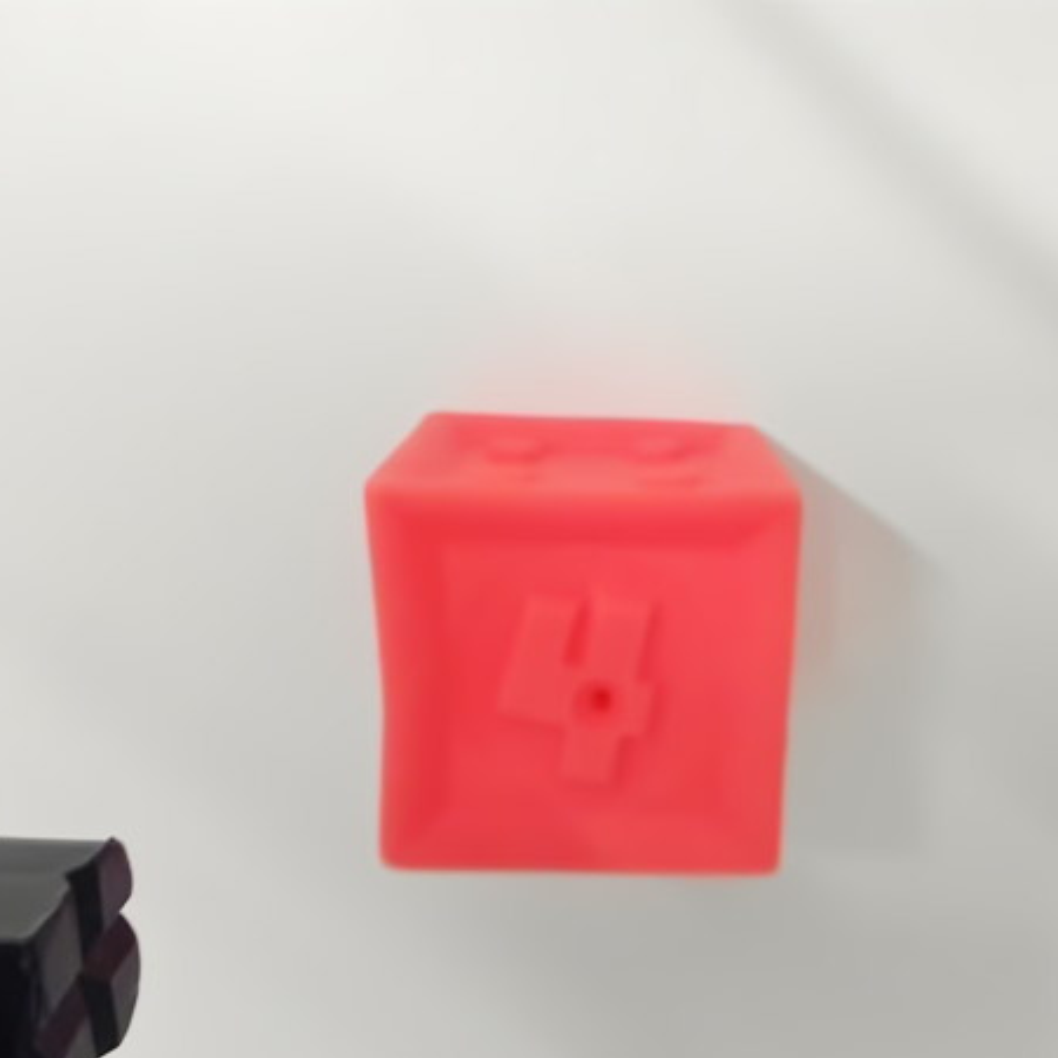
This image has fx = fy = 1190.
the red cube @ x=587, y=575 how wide 52 millimeters.
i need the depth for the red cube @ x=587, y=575 150 millimeters.
